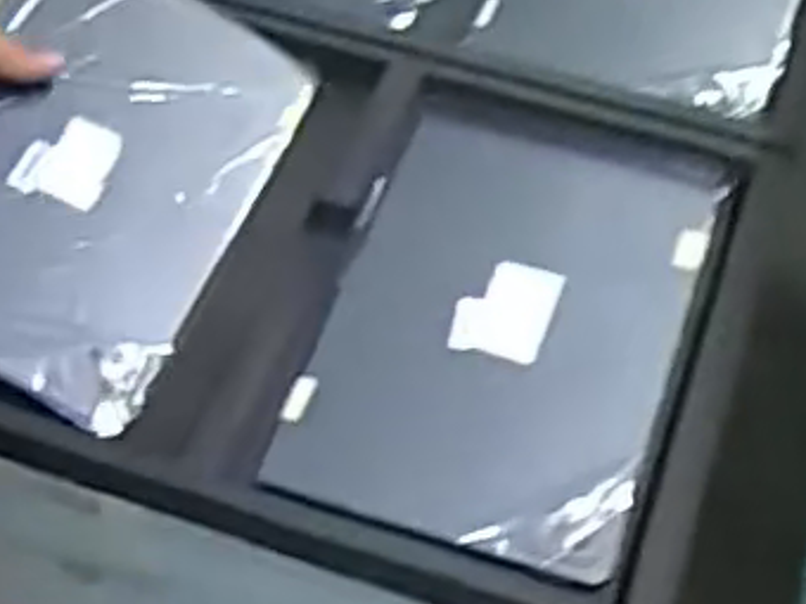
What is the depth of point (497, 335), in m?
0.684
